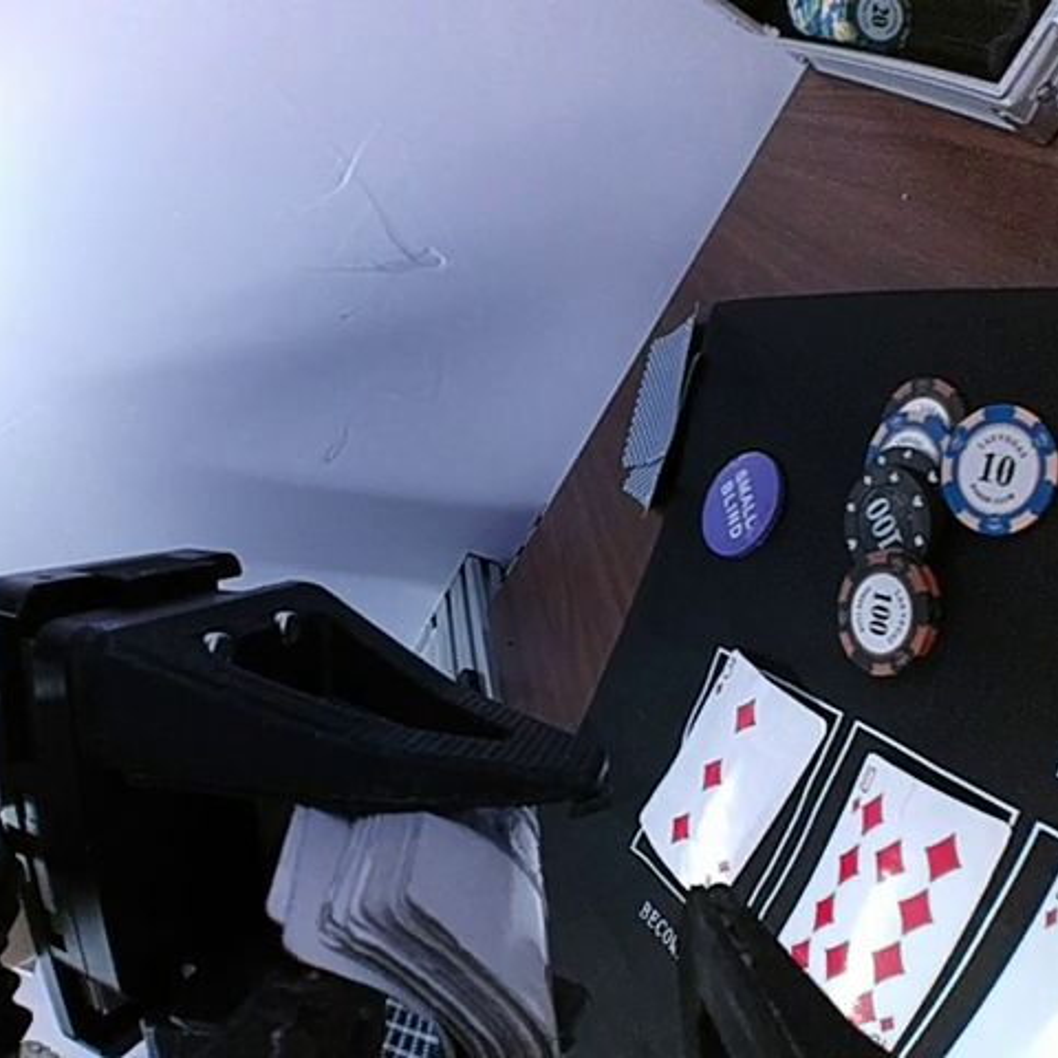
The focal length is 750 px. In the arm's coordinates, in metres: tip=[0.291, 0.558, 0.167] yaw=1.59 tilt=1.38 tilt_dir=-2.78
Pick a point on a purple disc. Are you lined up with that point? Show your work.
Purple disc: pixel (741, 512)
Going straight down, the gripper lands at: (532, 924)
Gap right in the image ≈ -0.053 m, ignoring height (the point only appears right of the landing spot because of the viewpoint)
Gap up in the image ≈ 0.191 m
Image right, in the arm's axes = (cos(yaw), sin(yaw)) = (cos(1.59), sin(1.59)) = (-0.019, 1.000)
Image up, in the arm's axes = (-sin(yaw), cos(yaw)) = (-1.000, -0.019)
Move = gap right * image right + gap up * image up = -0.053 * (-0.019, 1.000) + 0.191 * (-1.000, -0.019) = (-0.190, -0.057) m
Goal = tip + move = (0.291, 0.558) + (-0.190, -0.057) = (0.101, 0.501) m
Length of the move = sqrt((-0.190)^2 + (-0.057)^2) = 0.198 m
Lined up (within 0.02 m)? 0.198 >= 0.02, so no
